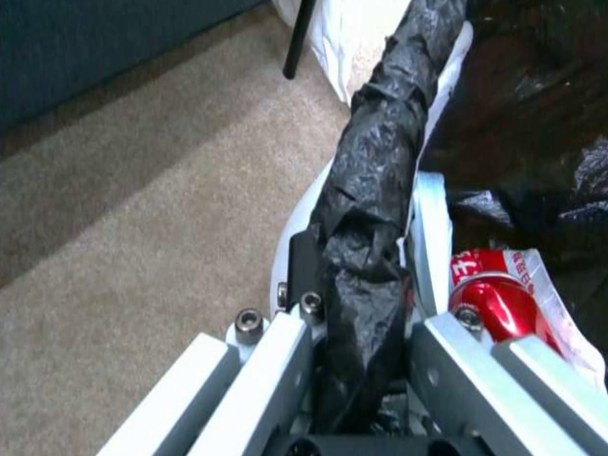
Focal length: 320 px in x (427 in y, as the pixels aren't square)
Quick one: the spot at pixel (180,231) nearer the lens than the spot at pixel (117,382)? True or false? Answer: false
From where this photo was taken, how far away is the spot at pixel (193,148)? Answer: 20.8 inches
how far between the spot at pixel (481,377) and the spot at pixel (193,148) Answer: 20.7 inches
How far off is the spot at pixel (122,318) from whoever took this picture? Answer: 16.2 inches
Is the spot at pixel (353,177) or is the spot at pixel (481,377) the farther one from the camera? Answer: the spot at pixel (353,177)
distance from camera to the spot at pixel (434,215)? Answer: 6.6 inches
